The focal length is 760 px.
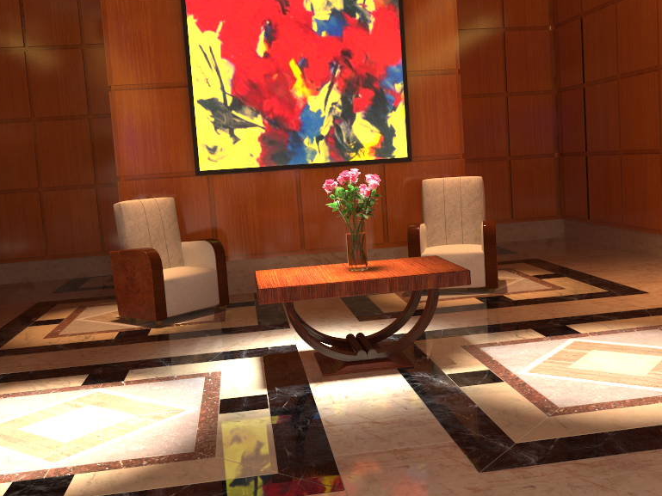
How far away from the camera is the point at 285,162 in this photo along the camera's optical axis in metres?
6.99

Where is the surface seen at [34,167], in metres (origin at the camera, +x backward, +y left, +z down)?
(-8.88, 3.41, -0.93)

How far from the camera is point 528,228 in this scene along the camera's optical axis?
9738 mm

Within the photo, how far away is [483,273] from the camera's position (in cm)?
631

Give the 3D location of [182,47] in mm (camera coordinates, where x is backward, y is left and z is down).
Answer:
(-6833, 1329, -1793)

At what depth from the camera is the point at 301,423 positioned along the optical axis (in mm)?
3507

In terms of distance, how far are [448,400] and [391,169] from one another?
3803 mm

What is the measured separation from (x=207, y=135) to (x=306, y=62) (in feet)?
3.64

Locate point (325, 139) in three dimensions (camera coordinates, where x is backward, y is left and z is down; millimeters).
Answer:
(-7011, 46, -999)

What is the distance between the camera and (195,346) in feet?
17.0

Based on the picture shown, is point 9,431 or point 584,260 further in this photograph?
point 584,260

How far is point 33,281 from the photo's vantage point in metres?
9.07

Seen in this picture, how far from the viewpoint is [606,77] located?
823cm

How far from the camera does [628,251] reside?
814 centimetres

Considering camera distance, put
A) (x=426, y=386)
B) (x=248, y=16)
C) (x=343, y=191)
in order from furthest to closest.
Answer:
(x=248, y=16)
(x=343, y=191)
(x=426, y=386)

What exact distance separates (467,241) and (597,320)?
70.3 inches

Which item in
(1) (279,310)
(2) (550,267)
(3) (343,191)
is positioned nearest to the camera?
(3) (343,191)

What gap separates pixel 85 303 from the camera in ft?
23.9

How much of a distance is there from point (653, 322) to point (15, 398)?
12.8 ft

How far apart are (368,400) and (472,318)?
6.09 feet

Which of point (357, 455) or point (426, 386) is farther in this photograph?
point (426, 386)

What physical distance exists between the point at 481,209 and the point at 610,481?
4.21m

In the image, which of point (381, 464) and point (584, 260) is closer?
point (381, 464)
